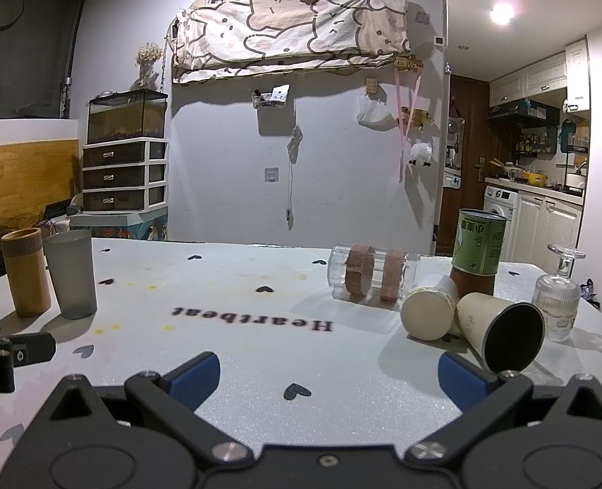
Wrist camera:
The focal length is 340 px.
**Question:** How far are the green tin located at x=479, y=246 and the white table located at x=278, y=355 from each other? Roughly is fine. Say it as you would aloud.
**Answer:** Thirty centimetres

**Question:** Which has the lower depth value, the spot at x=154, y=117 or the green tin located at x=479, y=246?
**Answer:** The green tin located at x=479, y=246

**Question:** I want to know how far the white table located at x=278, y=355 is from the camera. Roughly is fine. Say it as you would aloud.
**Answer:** Thirty-five centimetres

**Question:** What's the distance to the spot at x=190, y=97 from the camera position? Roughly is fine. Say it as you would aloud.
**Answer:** One hundred twenty-eight centimetres

